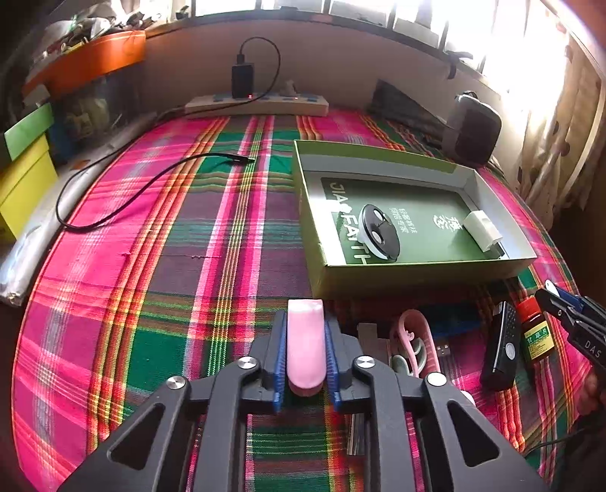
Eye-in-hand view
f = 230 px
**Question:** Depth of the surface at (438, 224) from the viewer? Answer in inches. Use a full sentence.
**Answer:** The surface at (438, 224) sits 7.8 inches from the camera.

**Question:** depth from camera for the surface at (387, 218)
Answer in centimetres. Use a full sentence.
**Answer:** From where the picture was taken, the surface at (387, 218) is about 17.2 centimetres away.

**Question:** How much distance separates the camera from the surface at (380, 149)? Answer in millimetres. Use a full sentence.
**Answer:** Measured from the camera, the surface at (380, 149) is 210 millimetres away.

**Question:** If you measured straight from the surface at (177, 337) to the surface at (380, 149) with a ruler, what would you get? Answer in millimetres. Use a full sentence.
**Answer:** The distance separating the surface at (177, 337) and the surface at (380, 149) is roughly 237 millimetres.

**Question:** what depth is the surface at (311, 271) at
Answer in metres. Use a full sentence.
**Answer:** The surface at (311, 271) appears at a camera distance of 0.138 metres.

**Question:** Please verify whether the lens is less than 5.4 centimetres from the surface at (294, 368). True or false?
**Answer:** False.

